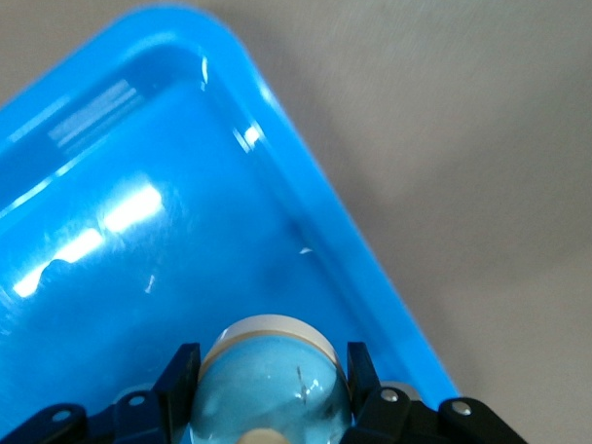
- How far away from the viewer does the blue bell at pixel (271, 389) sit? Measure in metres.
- ~0.127 metres.
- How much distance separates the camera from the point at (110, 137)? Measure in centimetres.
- ~18.3 centimetres.
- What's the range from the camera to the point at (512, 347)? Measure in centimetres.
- ~21.1 centimetres.
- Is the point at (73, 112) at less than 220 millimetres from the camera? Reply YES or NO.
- YES.
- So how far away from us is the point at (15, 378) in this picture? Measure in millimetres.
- ~215 millimetres.
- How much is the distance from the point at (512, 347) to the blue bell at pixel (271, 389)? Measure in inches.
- ~6.1 inches.
